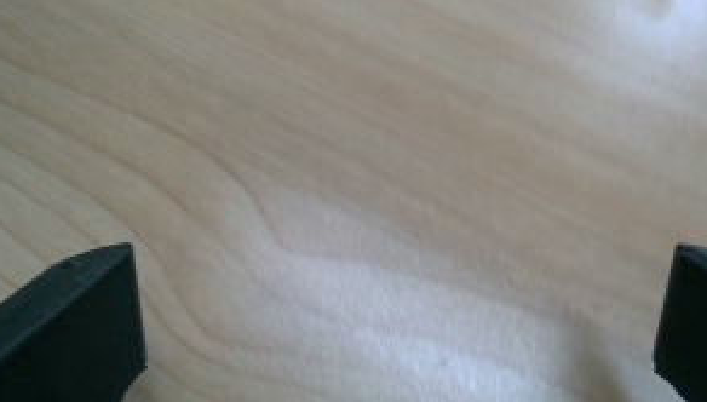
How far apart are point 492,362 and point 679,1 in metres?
0.123

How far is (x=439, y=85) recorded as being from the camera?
0.144m

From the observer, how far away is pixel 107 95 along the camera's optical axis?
144mm

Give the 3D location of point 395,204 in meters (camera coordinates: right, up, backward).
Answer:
(0.010, -0.001, -0.128)

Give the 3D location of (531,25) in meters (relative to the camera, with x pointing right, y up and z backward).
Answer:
(0.051, 0.050, -0.154)

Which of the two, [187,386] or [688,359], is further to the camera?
[187,386]

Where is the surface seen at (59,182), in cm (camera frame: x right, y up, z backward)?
(-7.4, 0.5, -13.2)

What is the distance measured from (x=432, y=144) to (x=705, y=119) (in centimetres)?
7.2

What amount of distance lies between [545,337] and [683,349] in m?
0.035

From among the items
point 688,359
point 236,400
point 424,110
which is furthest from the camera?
point 424,110

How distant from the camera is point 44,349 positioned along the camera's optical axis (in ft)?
0.202

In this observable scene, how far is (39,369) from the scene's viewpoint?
6.1 centimetres

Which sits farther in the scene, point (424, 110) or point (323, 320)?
point (424, 110)

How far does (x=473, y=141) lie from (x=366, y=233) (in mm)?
38

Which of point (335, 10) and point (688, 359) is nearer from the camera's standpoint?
point (688, 359)

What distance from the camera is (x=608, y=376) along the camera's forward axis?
10.9 cm

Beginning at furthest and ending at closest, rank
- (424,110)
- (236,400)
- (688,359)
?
(424,110) → (236,400) → (688,359)

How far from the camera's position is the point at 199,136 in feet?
0.452

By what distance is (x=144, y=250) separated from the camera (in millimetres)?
123

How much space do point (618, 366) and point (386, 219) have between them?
0.060 m

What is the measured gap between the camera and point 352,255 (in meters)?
0.122

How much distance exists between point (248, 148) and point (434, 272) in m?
0.057

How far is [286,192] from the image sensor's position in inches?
5.11
